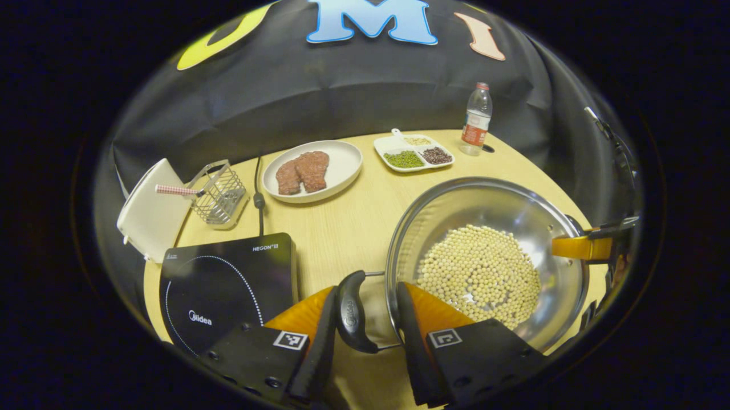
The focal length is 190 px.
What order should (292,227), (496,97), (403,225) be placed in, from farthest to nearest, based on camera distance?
(496,97) > (292,227) > (403,225)

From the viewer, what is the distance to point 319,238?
0.25m

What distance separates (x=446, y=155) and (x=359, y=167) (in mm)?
204

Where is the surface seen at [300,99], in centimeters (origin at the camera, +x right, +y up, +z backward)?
(-16.4, 31.3, -36.9)

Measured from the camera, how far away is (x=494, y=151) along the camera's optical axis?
409 mm

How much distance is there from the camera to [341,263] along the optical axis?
0.729 feet

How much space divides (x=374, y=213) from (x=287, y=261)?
0.15m

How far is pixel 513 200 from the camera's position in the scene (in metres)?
0.19

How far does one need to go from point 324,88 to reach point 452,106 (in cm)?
38.7

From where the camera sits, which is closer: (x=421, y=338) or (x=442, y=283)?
(x=421, y=338)

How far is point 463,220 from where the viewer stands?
0.711 feet

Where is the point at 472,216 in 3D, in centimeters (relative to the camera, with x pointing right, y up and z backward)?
(14.4, -1.4, -21.5)

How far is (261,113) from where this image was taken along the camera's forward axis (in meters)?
0.37

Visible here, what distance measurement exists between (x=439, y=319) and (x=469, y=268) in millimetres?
134

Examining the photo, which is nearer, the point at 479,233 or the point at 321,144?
the point at 479,233

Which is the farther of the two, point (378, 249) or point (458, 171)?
point (458, 171)

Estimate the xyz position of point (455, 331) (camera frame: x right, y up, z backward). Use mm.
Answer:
(44, -69, -60)

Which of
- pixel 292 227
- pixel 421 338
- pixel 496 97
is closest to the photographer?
pixel 421 338

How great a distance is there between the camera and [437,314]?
87 mm

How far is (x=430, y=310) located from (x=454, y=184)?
15.4cm

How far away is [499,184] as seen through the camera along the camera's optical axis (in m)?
0.19

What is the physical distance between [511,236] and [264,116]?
2.003 ft

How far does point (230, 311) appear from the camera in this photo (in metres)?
0.12
